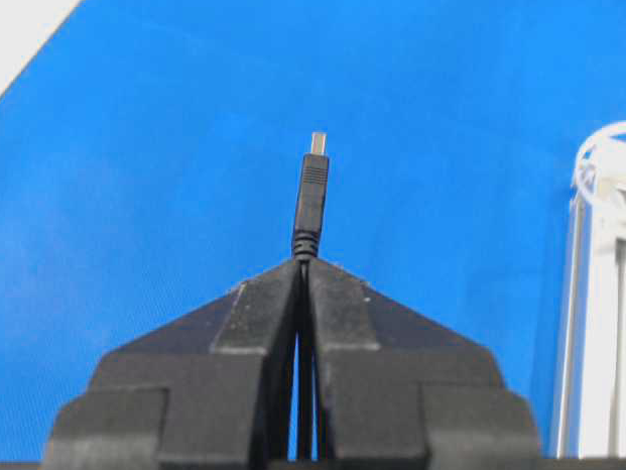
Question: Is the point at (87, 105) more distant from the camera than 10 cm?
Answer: yes

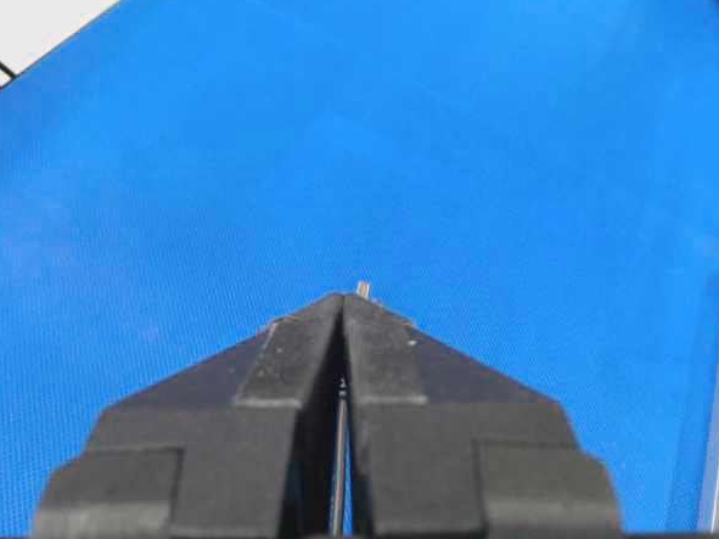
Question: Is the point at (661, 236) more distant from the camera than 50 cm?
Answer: no

